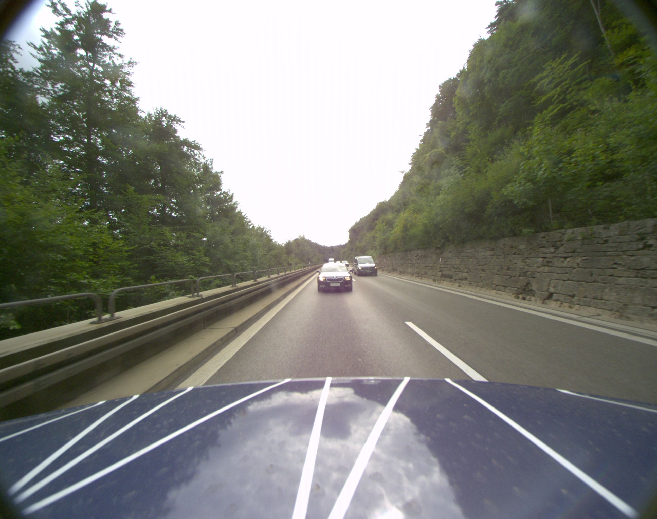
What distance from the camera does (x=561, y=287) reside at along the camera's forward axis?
6.57 metres

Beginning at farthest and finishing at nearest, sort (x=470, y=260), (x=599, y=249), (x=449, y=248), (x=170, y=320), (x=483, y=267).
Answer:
(x=449, y=248) → (x=470, y=260) → (x=483, y=267) → (x=599, y=249) → (x=170, y=320)

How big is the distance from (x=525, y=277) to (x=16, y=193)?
47.9 ft

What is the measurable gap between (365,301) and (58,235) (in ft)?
30.9

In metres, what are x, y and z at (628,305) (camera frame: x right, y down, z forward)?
(6.57, 0.95, 5.08)

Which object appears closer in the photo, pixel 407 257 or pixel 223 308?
pixel 223 308

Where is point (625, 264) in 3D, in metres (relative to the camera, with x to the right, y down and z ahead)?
(6.81, 0.05, 5.32)

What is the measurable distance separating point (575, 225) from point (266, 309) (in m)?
11.3

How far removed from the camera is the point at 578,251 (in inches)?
252

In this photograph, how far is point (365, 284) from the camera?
15.3 m

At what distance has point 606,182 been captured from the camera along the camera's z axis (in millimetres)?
7849

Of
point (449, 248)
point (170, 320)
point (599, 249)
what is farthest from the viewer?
point (449, 248)

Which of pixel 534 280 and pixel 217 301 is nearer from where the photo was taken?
pixel 217 301

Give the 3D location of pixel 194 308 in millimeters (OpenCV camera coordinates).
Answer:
(-2820, 967, 4819)

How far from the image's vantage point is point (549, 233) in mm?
7784

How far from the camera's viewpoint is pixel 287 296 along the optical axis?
35.5 feet

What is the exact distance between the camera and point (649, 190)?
208 inches

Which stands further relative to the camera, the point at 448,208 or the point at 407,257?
the point at 407,257

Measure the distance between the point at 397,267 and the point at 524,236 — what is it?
49.9 feet

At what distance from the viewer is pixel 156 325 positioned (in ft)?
12.3

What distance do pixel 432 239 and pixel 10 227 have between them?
59.5 feet

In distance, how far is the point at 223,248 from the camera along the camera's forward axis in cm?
2014

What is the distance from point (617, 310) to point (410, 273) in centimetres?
1394
